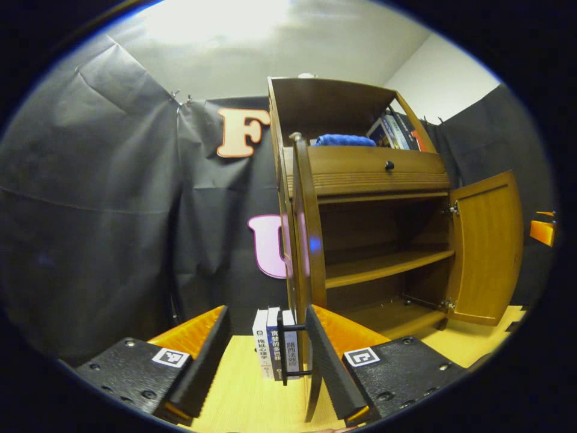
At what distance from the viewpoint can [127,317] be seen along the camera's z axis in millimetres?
300

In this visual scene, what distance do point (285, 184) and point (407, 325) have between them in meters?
0.695

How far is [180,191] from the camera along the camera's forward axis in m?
0.628

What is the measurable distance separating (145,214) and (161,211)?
0.224 feet

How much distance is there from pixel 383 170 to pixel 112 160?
751 millimetres

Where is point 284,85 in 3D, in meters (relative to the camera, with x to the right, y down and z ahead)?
(0.002, -0.566, 0.574)

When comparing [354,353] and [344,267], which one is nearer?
[354,353]

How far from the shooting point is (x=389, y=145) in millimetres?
653

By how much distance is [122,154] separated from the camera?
38.3cm

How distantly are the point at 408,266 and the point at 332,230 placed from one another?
14.33 inches

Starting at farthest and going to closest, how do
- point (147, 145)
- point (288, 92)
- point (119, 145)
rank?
point (288, 92) > point (147, 145) > point (119, 145)

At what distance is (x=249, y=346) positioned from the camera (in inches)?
23.01

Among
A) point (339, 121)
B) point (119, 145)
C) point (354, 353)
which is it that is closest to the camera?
point (354, 353)

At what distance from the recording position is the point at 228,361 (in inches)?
18.27

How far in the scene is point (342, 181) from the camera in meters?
0.436

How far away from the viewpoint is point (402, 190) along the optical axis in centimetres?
44.8

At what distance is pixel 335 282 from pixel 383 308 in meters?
0.522

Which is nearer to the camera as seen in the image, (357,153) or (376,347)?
(376,347)

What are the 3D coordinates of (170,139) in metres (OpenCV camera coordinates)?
(-0.450, -0.347, 0.594)

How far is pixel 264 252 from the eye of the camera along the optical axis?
76.1cm

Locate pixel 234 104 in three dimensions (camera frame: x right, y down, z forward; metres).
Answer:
(-0.266, -0.671, 0.819)

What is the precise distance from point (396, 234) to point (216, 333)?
88.2 centimetres

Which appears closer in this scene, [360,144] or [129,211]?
[129,211]
